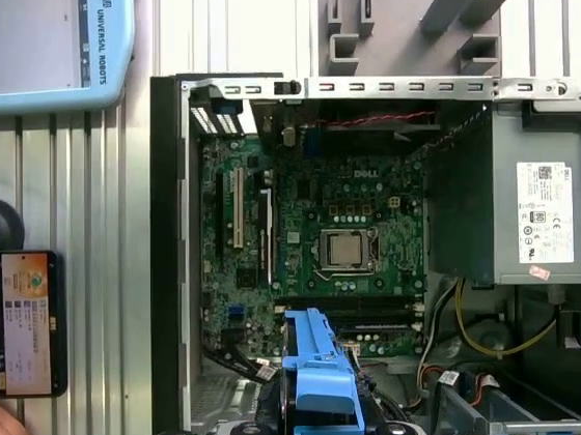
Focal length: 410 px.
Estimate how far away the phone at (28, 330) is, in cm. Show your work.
Actual span ≈ 16.4 cm
Endpoints: (27, 250), (30, 396)
Span in the image = sqrt((30 - 27)^2 + (396 - 250)^2) = 146 px
Depth = focal length * actual span / span in the image = 410 * 16.4 / 146 = 46.1 cm
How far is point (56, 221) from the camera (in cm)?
46.8
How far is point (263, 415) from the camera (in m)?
0.12
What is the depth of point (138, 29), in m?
0.47
